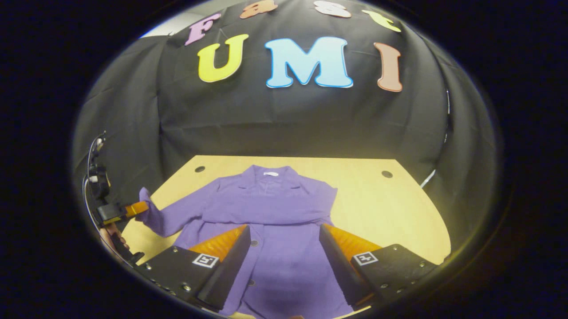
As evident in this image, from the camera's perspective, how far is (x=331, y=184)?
1.510ft

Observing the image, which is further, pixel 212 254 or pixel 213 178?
pixel 213 178

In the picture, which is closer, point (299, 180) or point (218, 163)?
point (299, 180)

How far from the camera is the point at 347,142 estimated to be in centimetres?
58.3

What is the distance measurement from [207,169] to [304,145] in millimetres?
453

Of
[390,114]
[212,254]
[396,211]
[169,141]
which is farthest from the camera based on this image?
[169,141]

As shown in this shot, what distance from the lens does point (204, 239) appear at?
257 mm

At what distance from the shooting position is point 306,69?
1.419ft

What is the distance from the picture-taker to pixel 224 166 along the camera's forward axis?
1.975 feet

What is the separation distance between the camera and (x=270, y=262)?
0.715 ft

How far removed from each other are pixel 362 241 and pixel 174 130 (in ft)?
3.330

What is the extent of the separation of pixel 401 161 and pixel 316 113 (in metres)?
0.536

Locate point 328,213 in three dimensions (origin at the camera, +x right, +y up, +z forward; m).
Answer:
(0.109, -0.144, 0.324)

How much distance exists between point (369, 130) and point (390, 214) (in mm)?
412

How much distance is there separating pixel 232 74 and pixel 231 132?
0.321m

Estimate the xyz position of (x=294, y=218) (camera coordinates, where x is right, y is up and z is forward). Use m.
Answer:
(0.023, -0.149, 0.313)

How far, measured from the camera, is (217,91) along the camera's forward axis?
21.25 inches

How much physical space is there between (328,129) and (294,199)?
0.358m

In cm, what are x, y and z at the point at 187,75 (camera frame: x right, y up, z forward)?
(-53.7, 54.9, 49.2)

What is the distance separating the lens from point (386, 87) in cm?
40.9

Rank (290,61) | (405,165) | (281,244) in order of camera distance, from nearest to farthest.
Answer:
(281,244)
(290,61)
(405,165)

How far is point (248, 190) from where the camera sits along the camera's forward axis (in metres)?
0.453
